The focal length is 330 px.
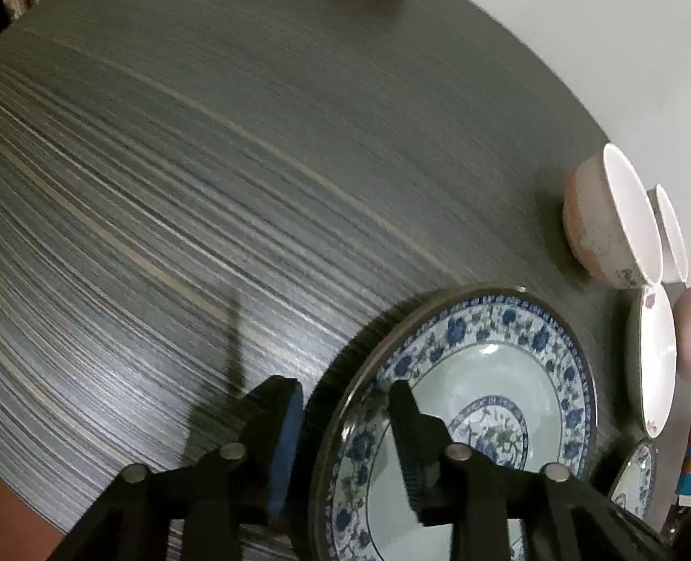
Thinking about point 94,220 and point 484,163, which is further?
point 484,163

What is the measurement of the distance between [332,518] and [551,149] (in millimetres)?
331

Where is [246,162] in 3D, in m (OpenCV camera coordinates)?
(-0.047, -0.057, 0.150)

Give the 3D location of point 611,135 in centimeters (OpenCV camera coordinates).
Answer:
(38.7, -22.0, 34.5)

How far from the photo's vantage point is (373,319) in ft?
0.507

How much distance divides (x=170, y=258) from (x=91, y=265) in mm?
37

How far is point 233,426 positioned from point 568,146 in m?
0.375

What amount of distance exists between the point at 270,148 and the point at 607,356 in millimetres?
303

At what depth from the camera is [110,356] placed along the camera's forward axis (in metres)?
0.110

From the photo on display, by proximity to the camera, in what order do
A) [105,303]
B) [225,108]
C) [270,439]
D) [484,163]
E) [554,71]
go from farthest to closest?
1. [554,71]
2. [484,163]
3. [225,108]
4. [105,303]
5. [270,439]

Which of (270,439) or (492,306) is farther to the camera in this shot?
(492,306)

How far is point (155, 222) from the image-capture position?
129 millimetres

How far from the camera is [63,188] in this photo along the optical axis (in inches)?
4.48

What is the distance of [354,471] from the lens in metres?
0.121

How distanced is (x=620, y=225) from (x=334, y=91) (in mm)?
199

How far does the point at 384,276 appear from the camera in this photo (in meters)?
0.162

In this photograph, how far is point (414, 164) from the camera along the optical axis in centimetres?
18.6

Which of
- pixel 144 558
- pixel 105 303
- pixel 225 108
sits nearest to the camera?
pixel 144 558

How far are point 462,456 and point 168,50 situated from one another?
0.240m

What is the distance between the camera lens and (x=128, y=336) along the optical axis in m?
0.115

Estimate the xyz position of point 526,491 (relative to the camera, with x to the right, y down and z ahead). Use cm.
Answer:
(4.5, 5.2, 6.3)

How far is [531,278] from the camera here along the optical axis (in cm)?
20.1

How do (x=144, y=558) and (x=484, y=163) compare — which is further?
(x=484, y=163)
